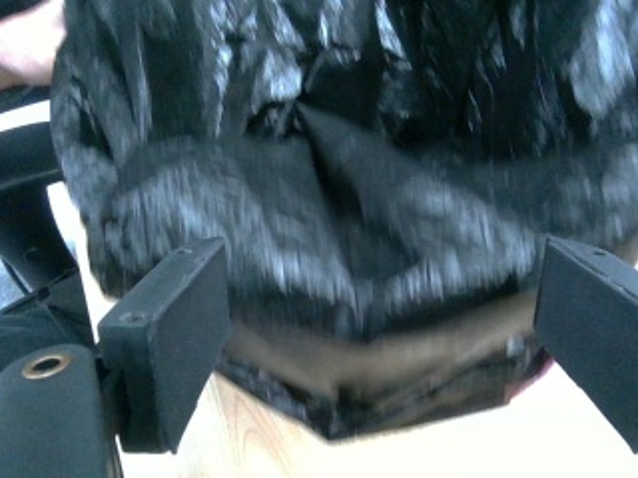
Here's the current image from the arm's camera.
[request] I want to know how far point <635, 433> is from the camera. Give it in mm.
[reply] 69 millimetres
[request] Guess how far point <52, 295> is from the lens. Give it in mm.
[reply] 490 millimetres
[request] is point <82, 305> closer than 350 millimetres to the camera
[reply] no
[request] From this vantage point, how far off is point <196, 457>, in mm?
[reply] 341 millimetres
